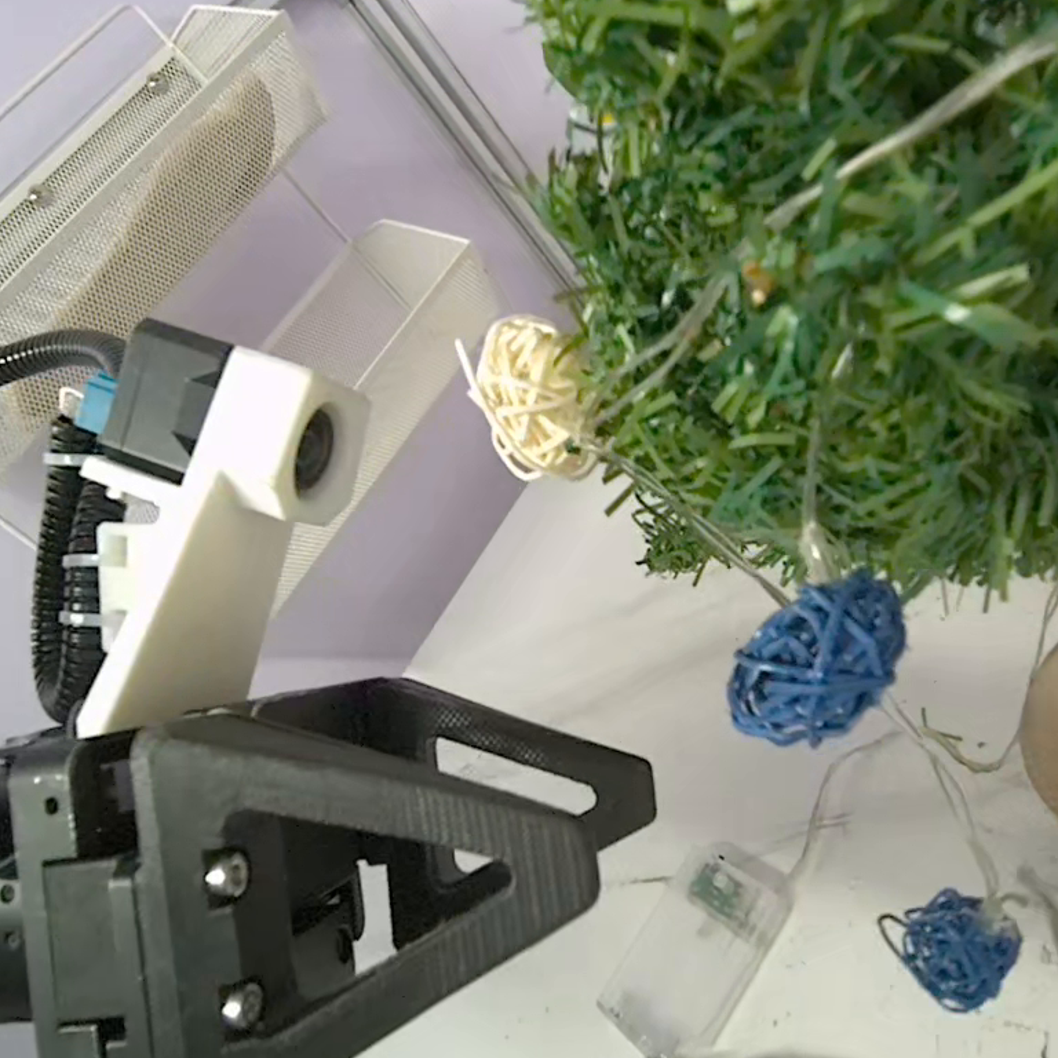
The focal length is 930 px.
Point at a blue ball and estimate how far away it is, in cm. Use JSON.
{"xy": [818, 659], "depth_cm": 16.6}
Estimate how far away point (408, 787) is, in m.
0.179
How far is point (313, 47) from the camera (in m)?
0.739
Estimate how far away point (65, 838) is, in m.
0.178
